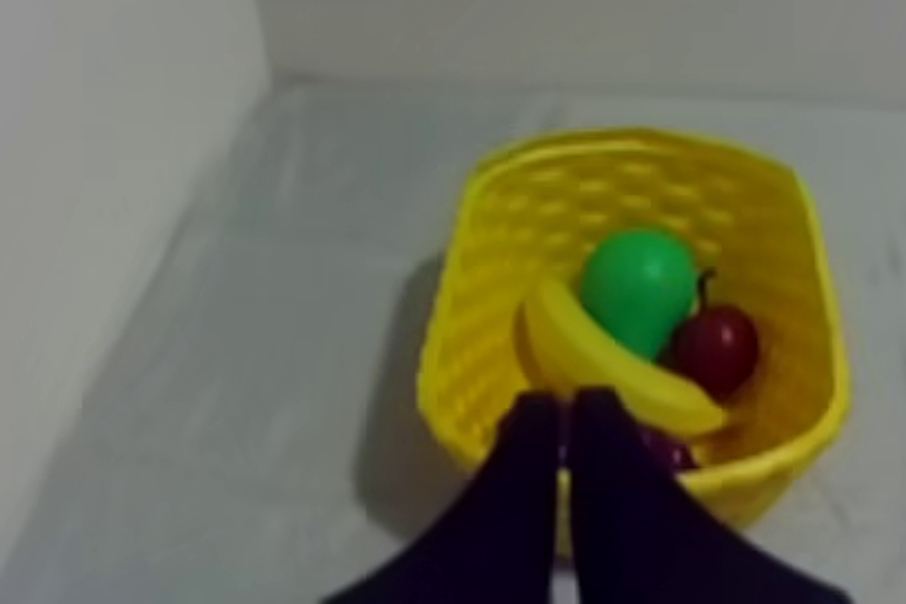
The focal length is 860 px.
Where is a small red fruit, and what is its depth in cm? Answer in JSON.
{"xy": [713, 349], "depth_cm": 45.2}
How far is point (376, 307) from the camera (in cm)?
54.3
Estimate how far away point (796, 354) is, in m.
0.424
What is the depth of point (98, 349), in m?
0.508
